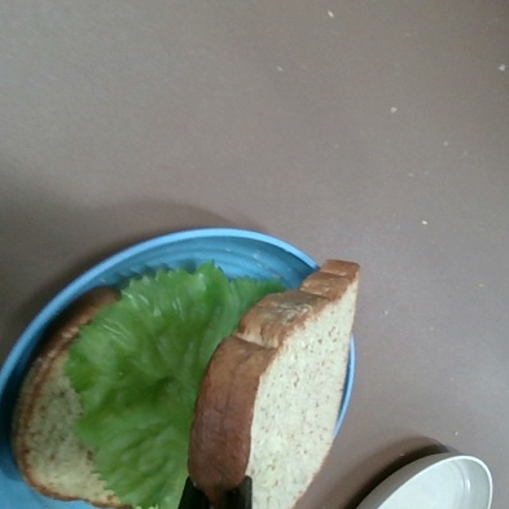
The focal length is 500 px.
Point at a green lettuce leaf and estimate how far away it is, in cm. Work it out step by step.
Location: (136, 364)
Endpoints: (99, 476), (202, 265)
Size in pixels = sqrt((202 - 99)^2 + (476 - 265)^2) = 235 px
True size ≈ 10.2 cm
Depth = focal length * true size / size in pixels = 500 * 10.2 / 235 = 21.7 cm
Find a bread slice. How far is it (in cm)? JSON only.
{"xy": [275, 377], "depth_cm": 14.7}
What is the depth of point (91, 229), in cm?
21.9
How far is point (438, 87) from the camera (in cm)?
29.1
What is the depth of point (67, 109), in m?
0.197
